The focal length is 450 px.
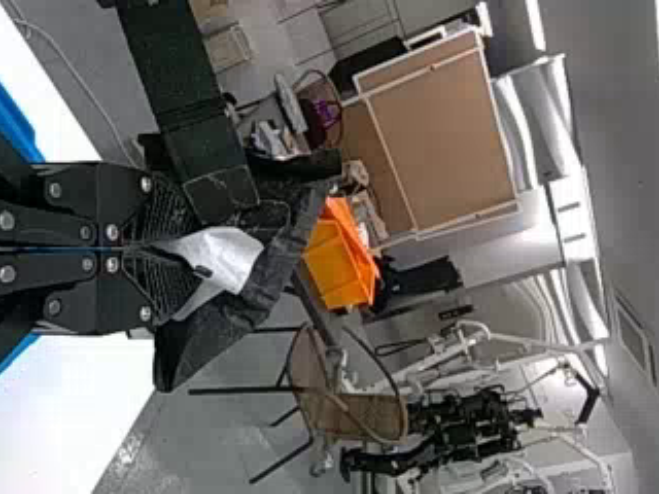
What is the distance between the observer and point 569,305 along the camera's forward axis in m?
4.715

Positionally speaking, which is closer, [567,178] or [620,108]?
[620,108]

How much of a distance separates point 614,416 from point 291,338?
16.352ft

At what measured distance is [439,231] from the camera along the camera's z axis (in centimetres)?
376.9

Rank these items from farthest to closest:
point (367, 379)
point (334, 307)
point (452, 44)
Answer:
point (367, 379) > point (452, 44) > point (334, 307)

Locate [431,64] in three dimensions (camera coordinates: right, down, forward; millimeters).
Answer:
(751, -1344, 3260)

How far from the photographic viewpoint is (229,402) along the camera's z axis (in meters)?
2.123

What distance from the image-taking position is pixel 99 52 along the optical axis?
2.049m

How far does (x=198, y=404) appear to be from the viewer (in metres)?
1.913

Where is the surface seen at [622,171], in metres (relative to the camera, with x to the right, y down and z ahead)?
(2.428, -0.623, 3.614)

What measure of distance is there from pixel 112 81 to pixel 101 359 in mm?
1899

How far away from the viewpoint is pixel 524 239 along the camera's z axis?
497.2 cm

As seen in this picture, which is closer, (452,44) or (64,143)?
(64,143)

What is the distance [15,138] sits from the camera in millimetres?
459

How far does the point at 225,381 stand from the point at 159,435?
50.9 centimetres

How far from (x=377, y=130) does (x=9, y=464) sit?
3.304 m

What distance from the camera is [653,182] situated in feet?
10.663

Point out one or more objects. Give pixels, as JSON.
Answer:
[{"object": "package", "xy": [223, 254]}]
